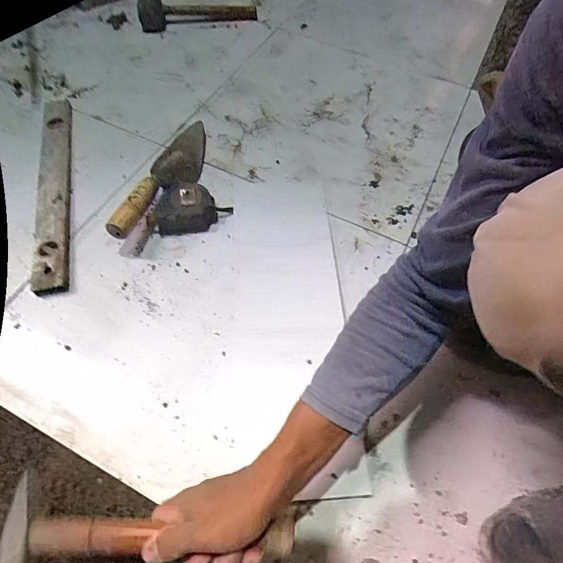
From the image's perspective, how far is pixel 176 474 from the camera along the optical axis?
45.6 cm

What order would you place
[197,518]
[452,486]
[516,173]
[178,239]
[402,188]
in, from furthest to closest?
[402,188] → [178,239] → [452,486] → [197,518] → [516,173]

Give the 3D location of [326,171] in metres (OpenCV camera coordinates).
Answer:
(0.086, -0.210, 0.718)

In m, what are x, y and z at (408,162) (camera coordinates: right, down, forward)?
(0.253, -0.235, 0.744)

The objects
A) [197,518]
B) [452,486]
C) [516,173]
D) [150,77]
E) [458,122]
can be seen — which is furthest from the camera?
[150,77]

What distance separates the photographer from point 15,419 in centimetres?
48.5

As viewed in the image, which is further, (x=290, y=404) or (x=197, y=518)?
(x=290, y=404)

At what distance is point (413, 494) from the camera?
0.455m

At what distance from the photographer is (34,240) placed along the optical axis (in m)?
0.612

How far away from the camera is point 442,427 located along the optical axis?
1.650 ft

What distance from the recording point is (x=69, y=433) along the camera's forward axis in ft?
1.569

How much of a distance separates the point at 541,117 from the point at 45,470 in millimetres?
600

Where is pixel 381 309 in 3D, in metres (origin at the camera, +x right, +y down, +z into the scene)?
(0.098, 0.027, 0.370)

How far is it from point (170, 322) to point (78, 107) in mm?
568

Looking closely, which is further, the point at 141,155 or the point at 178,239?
the point at 141,155

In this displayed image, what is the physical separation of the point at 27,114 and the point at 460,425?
1.007m

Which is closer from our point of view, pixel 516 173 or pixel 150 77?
pixel 516 173

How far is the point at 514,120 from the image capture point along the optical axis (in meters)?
0.236

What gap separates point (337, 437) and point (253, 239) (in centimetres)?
35.5

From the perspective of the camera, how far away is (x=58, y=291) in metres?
0.569

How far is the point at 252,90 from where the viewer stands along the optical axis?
840 millimetres

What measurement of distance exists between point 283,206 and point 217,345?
27.3cm

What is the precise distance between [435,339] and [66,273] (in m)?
0.534
